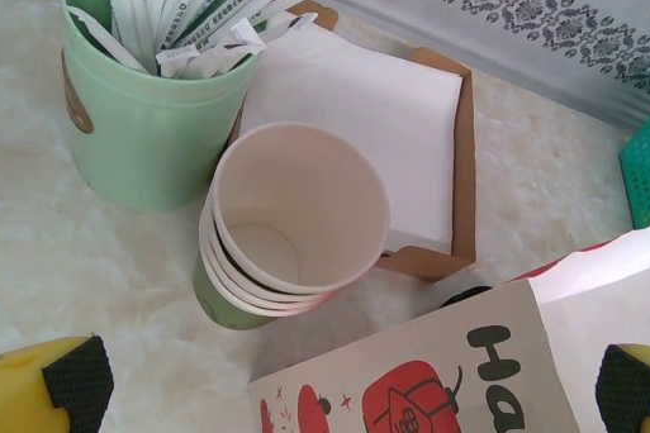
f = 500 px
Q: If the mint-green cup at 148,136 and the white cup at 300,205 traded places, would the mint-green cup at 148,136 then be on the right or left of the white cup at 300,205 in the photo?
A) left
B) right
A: B
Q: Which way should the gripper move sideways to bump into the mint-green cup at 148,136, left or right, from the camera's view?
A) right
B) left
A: B
